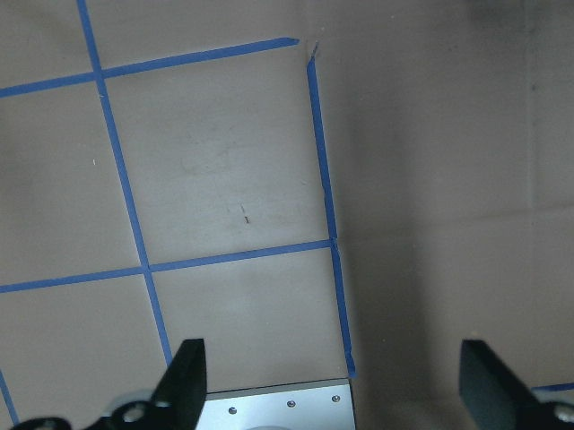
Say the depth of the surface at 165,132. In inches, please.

about 18.8 inches

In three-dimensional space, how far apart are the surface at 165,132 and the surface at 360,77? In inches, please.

about 9.0 inches

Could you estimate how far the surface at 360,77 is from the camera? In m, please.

about 0.461 meters

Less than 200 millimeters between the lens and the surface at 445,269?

no

